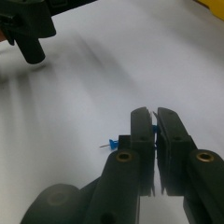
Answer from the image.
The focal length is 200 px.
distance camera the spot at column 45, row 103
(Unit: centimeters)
It's 23.0cm away.
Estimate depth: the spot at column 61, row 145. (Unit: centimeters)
19.0cm or so.
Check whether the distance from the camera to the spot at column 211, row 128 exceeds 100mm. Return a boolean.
True
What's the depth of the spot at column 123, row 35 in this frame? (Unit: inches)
I'd say 10.9in.
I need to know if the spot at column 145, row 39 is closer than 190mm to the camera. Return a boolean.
False
